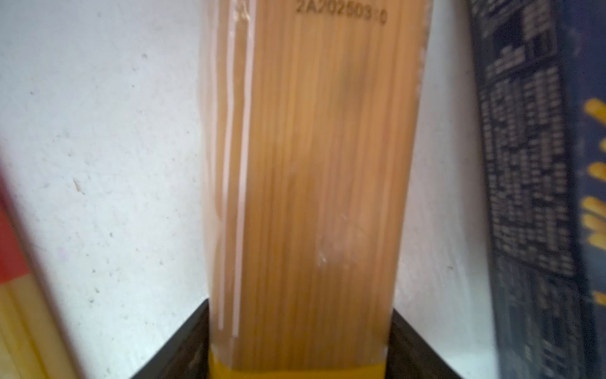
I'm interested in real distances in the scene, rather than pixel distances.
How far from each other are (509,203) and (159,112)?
0.14 meters

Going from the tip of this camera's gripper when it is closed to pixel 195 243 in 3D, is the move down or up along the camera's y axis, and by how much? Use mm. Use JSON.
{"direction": "up", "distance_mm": 27}

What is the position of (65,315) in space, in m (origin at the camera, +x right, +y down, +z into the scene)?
(-0.117, 0.060, 0.108)

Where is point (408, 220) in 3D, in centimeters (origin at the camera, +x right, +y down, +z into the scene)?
(4.9, 1.3, 9.1)

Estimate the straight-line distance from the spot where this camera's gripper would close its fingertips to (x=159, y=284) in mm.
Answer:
67

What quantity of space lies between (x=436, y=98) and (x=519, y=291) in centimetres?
7.3

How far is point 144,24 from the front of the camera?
93 mm

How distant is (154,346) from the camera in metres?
0.11

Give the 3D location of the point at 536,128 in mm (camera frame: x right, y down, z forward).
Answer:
(73, -17, 63)

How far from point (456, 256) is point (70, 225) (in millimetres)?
179

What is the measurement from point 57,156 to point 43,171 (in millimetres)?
10

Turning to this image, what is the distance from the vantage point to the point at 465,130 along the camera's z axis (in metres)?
0.09

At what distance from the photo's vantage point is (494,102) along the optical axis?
0.07 meters

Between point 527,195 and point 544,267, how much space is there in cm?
2.1

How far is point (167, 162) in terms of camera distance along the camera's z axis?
0.319 feet

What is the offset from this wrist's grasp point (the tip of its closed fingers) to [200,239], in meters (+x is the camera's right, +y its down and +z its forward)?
(-0.044, -0.029, 0.004)

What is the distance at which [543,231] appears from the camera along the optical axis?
0.215ft

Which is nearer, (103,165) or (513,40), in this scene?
(513,40)

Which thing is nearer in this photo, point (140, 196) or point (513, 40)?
point (513, 40)

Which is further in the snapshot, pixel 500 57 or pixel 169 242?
pixel 169 242

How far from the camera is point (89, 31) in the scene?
94 millimetres

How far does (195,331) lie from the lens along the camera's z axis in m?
0.07

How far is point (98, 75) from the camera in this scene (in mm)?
96

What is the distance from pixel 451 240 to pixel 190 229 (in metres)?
0.12

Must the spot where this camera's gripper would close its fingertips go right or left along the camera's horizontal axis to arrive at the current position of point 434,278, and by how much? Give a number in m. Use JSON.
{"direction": "right", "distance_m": 0.061}
